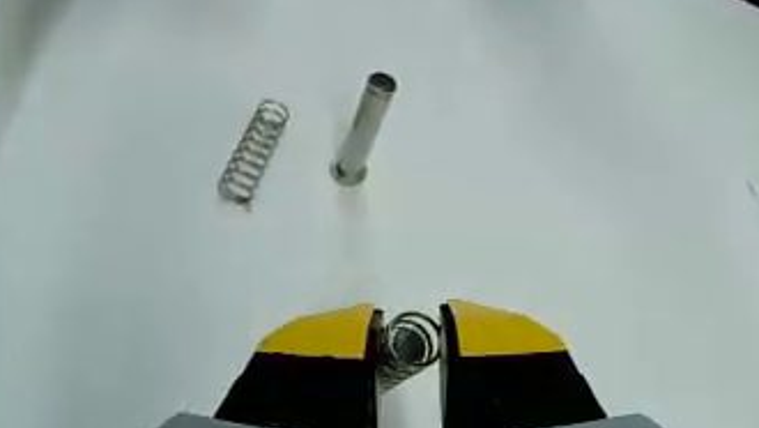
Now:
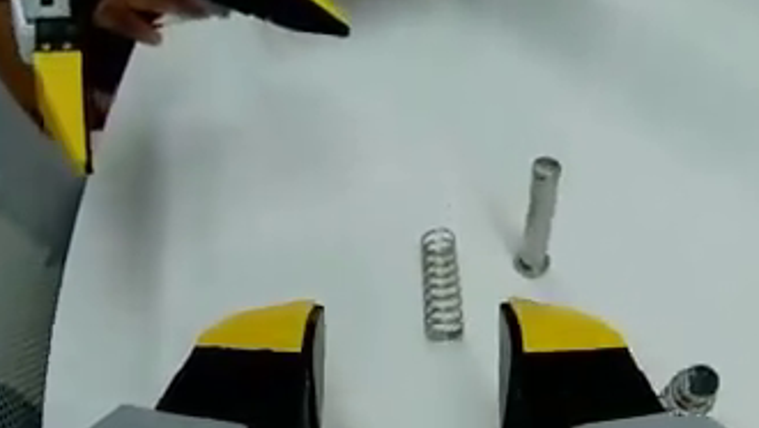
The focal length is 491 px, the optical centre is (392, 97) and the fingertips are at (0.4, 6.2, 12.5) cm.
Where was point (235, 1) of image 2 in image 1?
out of view
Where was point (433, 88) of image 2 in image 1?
out of view
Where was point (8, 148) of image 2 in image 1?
out of view
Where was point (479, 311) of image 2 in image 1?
[275, 191]
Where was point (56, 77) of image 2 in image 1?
out of view
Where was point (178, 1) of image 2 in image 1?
out of view
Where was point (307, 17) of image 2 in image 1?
out of view
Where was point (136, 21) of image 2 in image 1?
out of view
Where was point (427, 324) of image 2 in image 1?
[222, 180]
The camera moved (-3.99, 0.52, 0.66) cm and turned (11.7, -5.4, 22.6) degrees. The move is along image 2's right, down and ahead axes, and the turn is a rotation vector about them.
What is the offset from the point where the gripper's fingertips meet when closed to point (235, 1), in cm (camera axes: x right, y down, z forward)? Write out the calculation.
Same point in image 1: out of view, so can't triangulate
Depth by eye ~ 25.4 cm
Right of the camera ~ -8.5 cm
Down from the camera ~ -5.2 cm
Offset = (right, down, depth) - fingertips = (-8.5, -5.2, 25.4) - (0.4, 6.2, 12.5) = (-8.9, -11.4, 12.9) cm
Would the fingertips close on that exact spot? no
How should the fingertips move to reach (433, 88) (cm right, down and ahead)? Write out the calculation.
Same point in image 1: out of view, so can't triangulate
Depth by eye ~ 36.1 cm
Right of the camera = (x - centre x) * depth / focal length = (433 - 392) * 36.1 / 491 = 3.0 cm
Down from the camera = (y - centre y) * depth / focal length = (88 - 97) * 36.1 / 491 = -0.7 cm
Offset = (right, down, depth) - fingertips = (3.0, -0.7, 36.1) - (0.4, 6.2, 12.5) = (2.6, -6.9, 23.6) cm
Would the fingertips close on that exact spot? no
